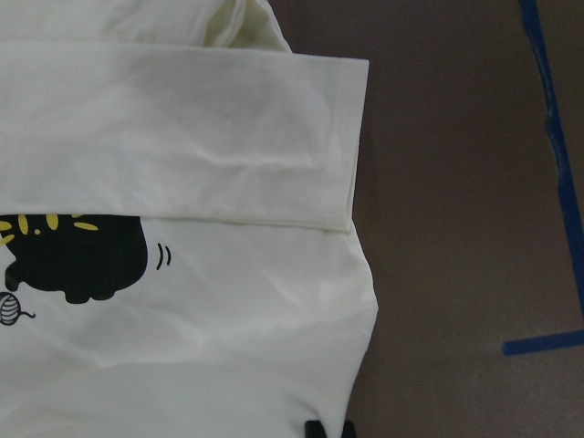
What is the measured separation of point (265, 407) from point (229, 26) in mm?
248

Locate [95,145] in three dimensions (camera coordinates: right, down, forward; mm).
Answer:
(-130, -48, 278)

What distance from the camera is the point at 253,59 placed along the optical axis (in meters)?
0.285

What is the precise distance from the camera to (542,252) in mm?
279

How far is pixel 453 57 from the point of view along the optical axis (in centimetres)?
27.8

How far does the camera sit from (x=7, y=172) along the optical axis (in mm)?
280

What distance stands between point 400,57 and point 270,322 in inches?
7.73

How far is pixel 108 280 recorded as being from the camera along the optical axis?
280mm

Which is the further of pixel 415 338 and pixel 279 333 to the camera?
pixel 415 338

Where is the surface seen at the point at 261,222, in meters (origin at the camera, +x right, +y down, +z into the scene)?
(-0.021, 0.003, 0.277)

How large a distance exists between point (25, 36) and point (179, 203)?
0.159 metres

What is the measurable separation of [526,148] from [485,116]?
0.033 m

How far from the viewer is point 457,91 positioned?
11.02 inches

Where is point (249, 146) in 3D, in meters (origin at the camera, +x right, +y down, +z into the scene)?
(-0.029, -0.047, 0.278)

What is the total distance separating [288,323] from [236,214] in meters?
0.078

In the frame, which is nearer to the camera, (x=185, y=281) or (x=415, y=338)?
(x=185, y=281)

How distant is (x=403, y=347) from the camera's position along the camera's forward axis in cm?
30.4

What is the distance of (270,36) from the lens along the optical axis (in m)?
0.288

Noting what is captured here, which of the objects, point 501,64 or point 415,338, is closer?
point 501,64

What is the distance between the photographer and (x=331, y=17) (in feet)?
0.954

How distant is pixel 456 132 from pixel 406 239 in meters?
0.079
